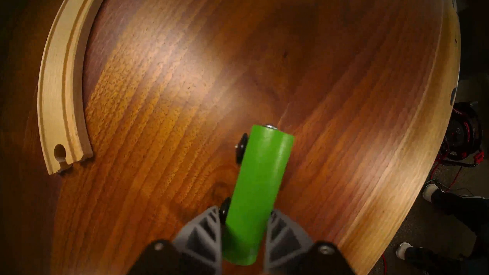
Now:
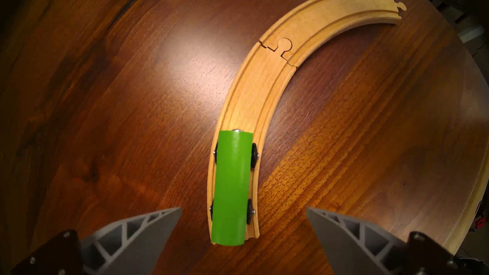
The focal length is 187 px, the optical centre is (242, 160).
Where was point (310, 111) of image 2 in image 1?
[133, 2]
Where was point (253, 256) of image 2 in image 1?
[99, 186]
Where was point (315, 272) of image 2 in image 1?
[179, 197]
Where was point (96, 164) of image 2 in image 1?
out of view
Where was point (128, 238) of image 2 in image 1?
on the gripper
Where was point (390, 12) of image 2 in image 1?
out of view
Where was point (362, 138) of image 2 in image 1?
[202, 9]
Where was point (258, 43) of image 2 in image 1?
out of view
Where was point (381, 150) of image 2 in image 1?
[233, 18]
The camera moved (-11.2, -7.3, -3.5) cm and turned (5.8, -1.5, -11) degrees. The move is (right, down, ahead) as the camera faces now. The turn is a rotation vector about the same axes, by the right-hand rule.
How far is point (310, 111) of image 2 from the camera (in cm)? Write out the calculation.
Match in image 1: (133, 2)
Lens distortion: too large to triangulate
Depth by eye ~ 15.8 cm
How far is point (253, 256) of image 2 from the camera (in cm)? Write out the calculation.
Match in image 1: (99, 186)
Lens distortion: too large to triangulate
Depth by eye ~ 16.0 cm
